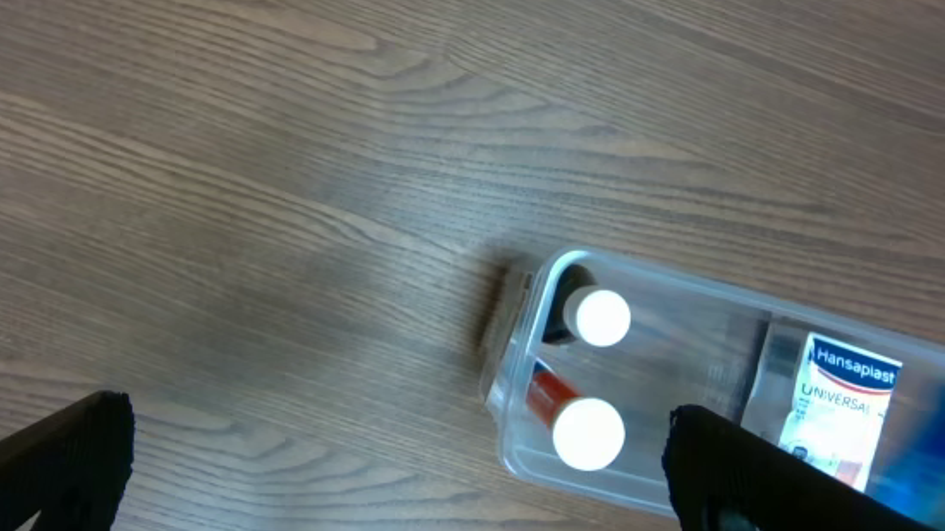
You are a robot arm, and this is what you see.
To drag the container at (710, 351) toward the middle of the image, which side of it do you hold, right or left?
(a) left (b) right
a
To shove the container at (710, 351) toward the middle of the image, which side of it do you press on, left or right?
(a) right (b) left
a
